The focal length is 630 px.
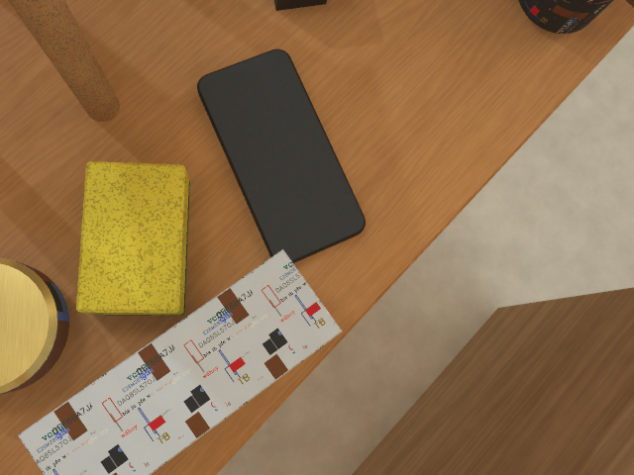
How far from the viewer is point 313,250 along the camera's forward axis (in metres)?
0.44

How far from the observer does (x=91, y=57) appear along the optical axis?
37.1cm

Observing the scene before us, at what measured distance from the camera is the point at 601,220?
4.548 ft

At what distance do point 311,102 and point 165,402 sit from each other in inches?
9.23

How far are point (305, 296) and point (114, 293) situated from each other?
0.410 ft

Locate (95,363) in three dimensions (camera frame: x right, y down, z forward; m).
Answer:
(-0.147, 0.084, 0.419)

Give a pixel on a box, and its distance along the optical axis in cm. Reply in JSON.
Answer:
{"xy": [186, 378], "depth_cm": 34.2}

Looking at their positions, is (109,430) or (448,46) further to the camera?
(448,46)

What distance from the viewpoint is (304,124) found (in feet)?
1.49

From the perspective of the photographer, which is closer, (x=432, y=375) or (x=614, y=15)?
(x=614, y=15)

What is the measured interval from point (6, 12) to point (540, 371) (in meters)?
0.78

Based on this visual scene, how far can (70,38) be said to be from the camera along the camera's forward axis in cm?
33.5

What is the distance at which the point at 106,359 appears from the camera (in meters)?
0.42

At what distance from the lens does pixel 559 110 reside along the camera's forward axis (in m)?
1.42

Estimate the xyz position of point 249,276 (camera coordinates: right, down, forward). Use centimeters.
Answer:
(-3.8, 2.2, 35.5)

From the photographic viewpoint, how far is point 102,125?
44.7cm

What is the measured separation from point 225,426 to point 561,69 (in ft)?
1.20
